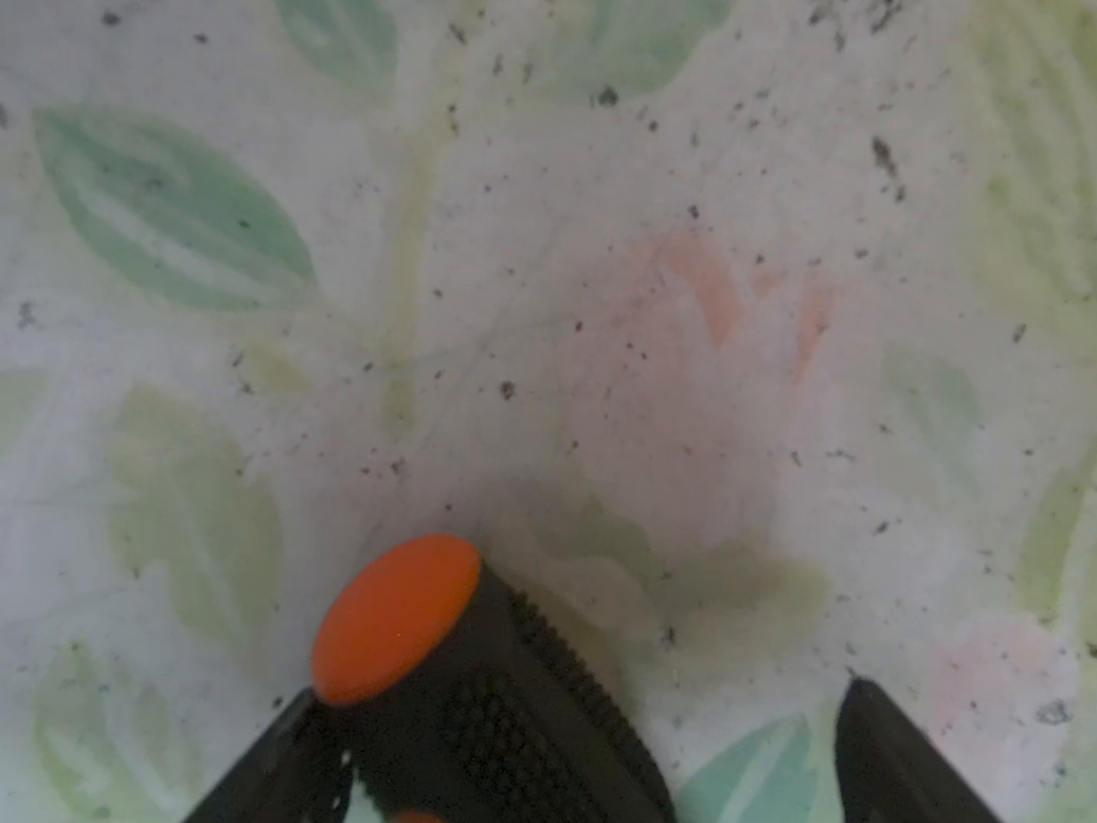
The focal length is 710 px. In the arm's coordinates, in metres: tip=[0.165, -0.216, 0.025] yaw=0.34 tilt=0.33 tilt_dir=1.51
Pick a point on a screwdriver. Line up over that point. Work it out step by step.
Screwdriver: pixel (508, 772)
Going straight down, the gripper lands at: (591, 737)
Offset right in the image ≈ -0.011 m
Offset up in the image ≈ 0.005 m, after correcting for the viewing angle (in raw pixels, the point is below the landing spot)
Image right, in the arm's axes = (cos(yaw), sin(yaw)) = (cos(0.34), sin(0.34)) = (0.943, 0.333)
Image up, in the arm's axes = (-sin(yaw), cos(yaw)) = (-0.333, 0.943)
Move = offset right * image right + offset up * image up = -0.011 * (0.943, 0.333) + 0.005 * (-0.333, 0.943) = (-0.012, 0.001) m
Target = tip + move = (0.165, -0.216) + (-0.012, 0.001) = (0.153, -0.215) m
Length of the move = sqrt((-0.012)^2 + 0.001^2) = 0.012 m
Lined up before the move (within 0.02 m)? 0.012 < 0.02, so yes
